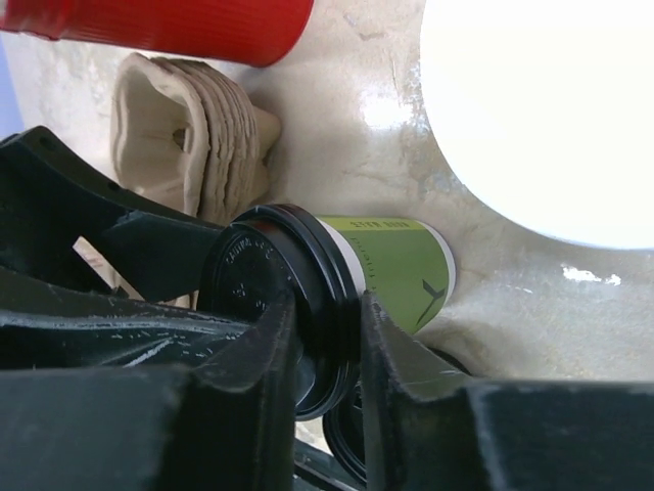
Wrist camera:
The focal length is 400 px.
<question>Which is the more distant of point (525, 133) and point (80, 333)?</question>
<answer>Point (80, 333).</answer>
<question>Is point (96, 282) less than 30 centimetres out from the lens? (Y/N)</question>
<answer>Y.</answer>
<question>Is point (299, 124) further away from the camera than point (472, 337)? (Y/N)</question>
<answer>Y.</answer>
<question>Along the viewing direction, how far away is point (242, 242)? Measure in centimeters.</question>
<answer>Around 15.6 centimetres.</answer>
